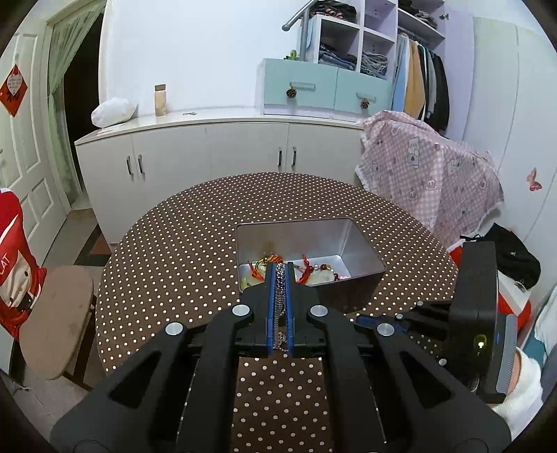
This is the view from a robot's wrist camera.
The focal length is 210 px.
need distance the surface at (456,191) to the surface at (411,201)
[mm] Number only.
243

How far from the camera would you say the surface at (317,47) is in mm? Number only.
820

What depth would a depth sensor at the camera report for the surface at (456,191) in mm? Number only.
721

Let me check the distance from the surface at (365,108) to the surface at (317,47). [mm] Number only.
420

